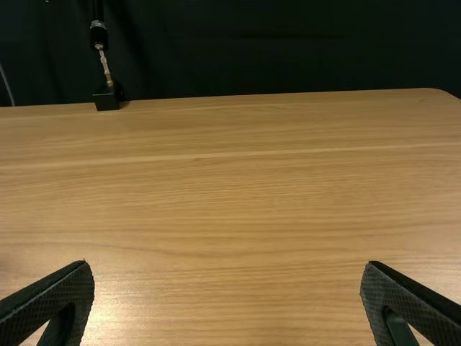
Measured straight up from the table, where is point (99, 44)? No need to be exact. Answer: Roughly 116 millimetres.
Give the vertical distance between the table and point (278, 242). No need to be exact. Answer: Roughly 0 millimetres.
